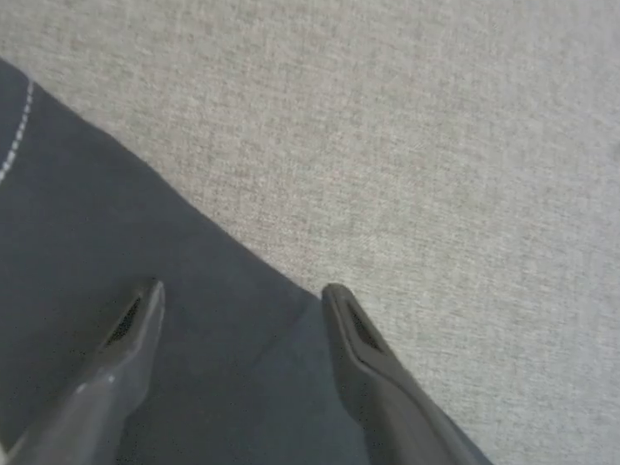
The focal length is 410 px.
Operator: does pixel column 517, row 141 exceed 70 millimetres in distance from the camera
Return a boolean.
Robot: true
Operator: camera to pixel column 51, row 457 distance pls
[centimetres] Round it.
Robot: 5 centimetres
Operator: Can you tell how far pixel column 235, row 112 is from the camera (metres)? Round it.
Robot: 0.11 metres
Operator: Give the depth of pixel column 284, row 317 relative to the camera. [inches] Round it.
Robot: 4 inches
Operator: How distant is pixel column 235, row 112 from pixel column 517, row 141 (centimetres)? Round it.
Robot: 10 centimetres
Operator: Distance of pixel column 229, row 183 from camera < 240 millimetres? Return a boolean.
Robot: true
